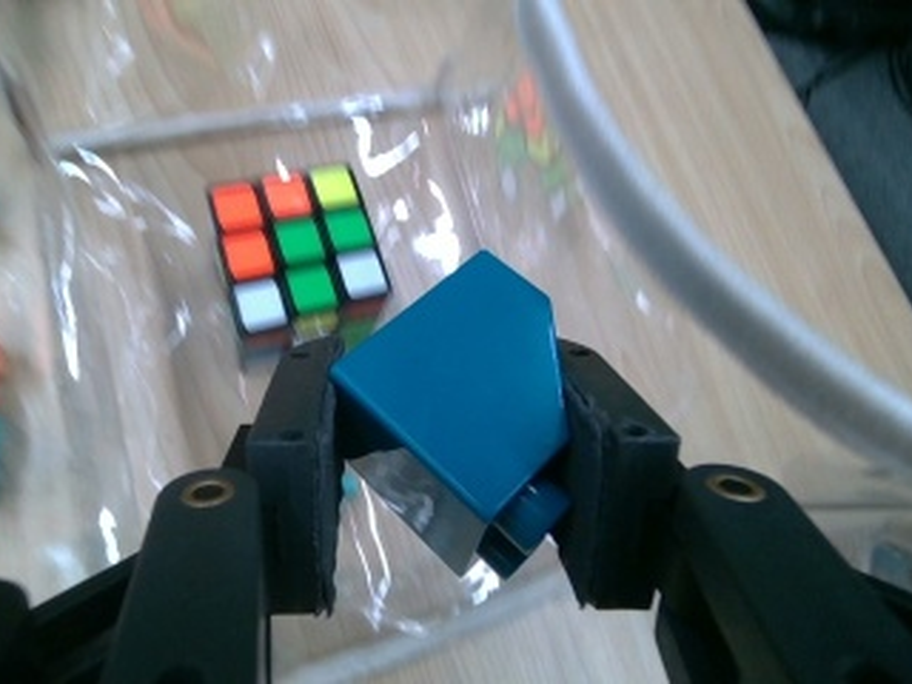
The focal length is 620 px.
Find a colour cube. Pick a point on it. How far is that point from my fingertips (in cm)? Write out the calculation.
Where the fingertips would meet: at (432, 389), depth ≈ 11.2 cm
Colour cube: at (303, 263), depth ≈ 21.6 cm
Ahead = object depth - fingertip depth = 21.6 - 11.2 = 10.4 cm
Right of the fingertips ≈ -3.7 cm
Down from the fingertips ≈ -3.6 cm
Total distance = √(ahead² + right² + down²) = √(10.4² + (-3.7)² + (-3.6)²) = 11.6 cm
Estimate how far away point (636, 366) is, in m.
0.296
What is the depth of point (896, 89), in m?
1.410
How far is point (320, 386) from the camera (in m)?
0.086
